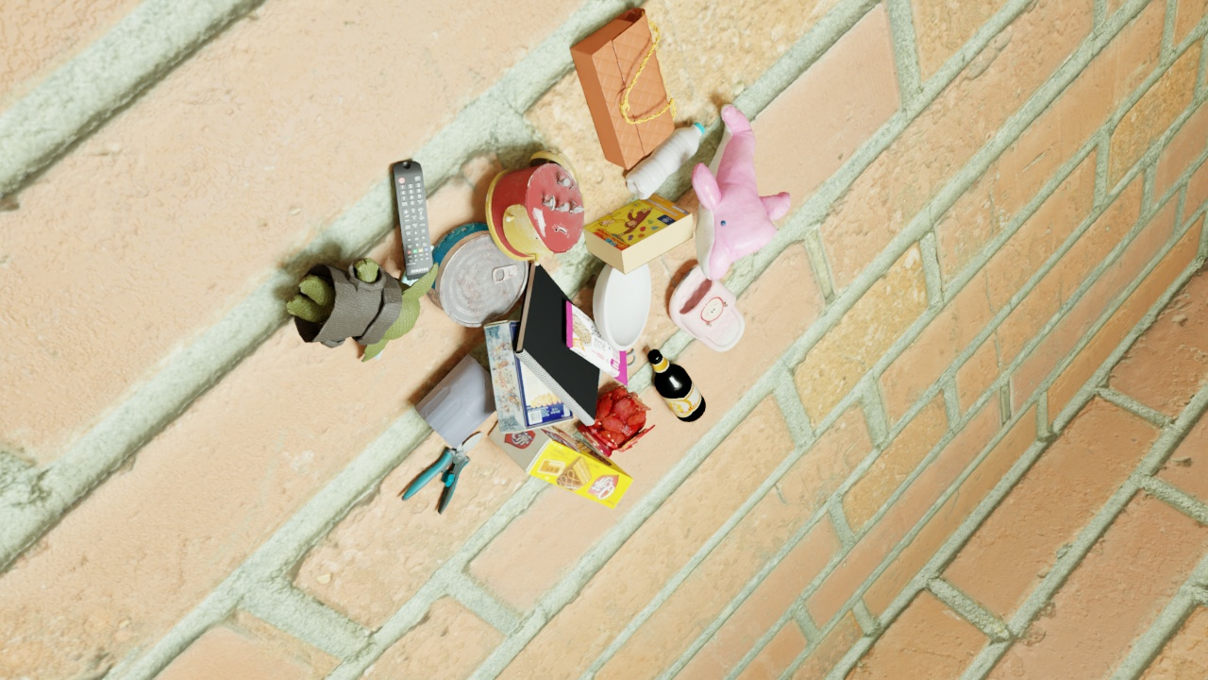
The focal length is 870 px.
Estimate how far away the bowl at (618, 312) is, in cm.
127.7
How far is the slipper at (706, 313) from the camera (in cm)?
144.2
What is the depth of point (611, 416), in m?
1.344
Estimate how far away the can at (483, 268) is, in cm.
111.5
